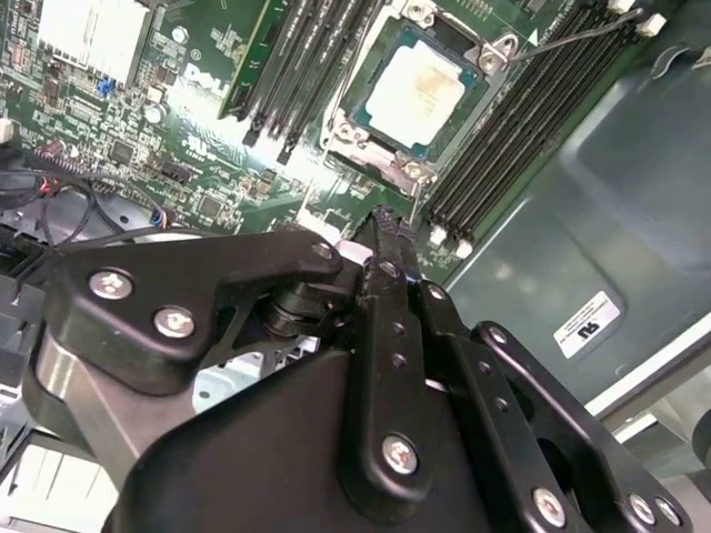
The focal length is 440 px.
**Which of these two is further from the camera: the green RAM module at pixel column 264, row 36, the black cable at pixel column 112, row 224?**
The black cable is further.

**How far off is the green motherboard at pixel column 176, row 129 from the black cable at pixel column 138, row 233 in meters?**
Around 0.070 metres.

